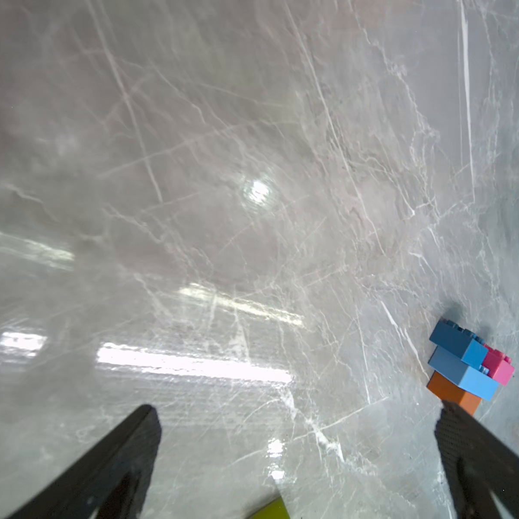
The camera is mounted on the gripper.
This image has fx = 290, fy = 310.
the orange brick depth = 26.6cm
the orange brick L-R distance from jaws = 13.1cm right
